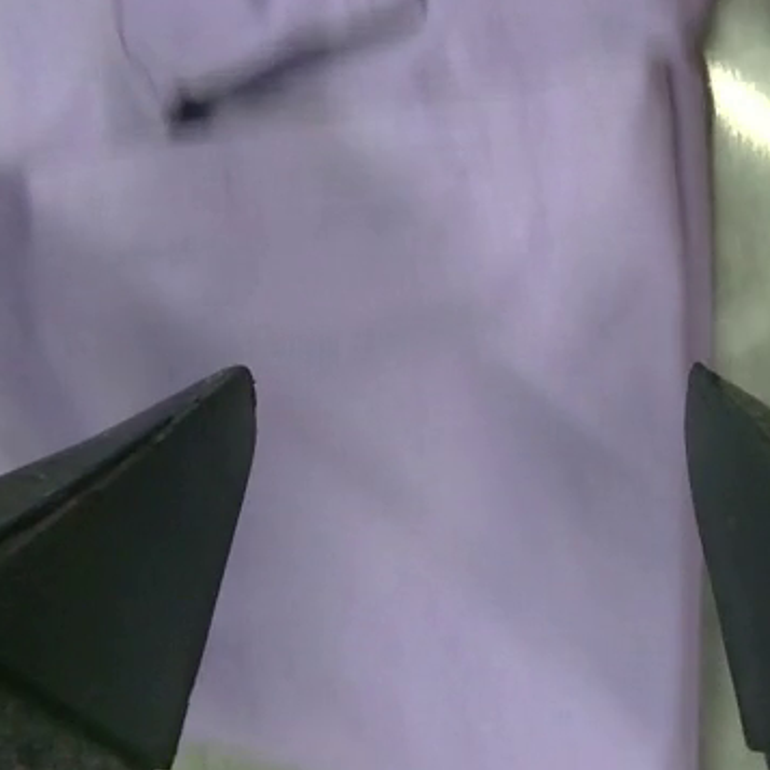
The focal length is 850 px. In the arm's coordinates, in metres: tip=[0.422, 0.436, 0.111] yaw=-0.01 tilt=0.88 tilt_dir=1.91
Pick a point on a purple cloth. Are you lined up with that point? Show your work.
Purple cloth: pixel (428, 212)
Where the gripper would land if lowered straight down: (603, 335)
Gap right in the picture ≈ -0.052 m
Gap up in the picture ≈ 0.033 m
Picture right, in the arm's axes = (cos(yaw), sin(yaw)) = (cos(-0.01), sin(-0.01)) = (1.000, -0.010)
Picture up, in the arm's axes = (-sin(yaw), cos(yaw)) = (0.010, 1.000)
Move = gap right × picture right + gap up × picture up = -0.052 × (1.000, -0.010) + 0.033 × (0.010, 1.000) = (-0.052, 0.034) m
Goal = tip + move = (0.422, 0.436) + (-0.052, 0.034) = (0.370, 0.470) m
Distance to move = √((-0.052)² + 0.034²) = 0.062 m
Lined up (within 0.02 m)? 0.062 ≥ 0.02, so no
